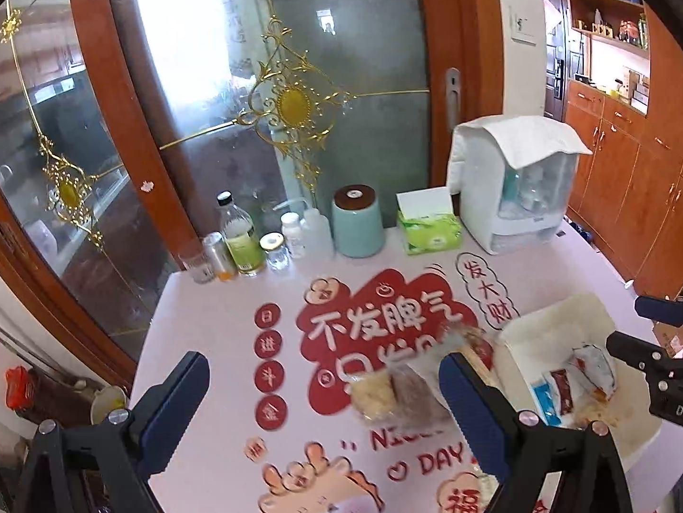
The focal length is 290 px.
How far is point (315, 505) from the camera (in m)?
0.31
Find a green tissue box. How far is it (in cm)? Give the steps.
Pixel: (432, 234)
Edges: (429, 216), (429, 252)
Span in pixels = 252 − 216 = 36 px
Actual span ≈ 7.7 cm
Depth = focal length × actual span ÷ span in pixels = 290 × 7.7 ÷ 36 = 62.0 cm
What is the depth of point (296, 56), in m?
0.44
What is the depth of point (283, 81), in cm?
47.0
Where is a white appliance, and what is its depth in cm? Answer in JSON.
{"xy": [524, 197], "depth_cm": 48.0}
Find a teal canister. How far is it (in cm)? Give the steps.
Pixel: (358, 225)
Edges: (351, 185), (363, 257)
Span in pixels = √((363 − 351)² + (257 − 185)²) = 73 px
Actual span ≈ 15.6 cm
Depth = focal length × actual span ÷ span in pixels = 290 × 15.6 ÷ 73 = 62.0 cm
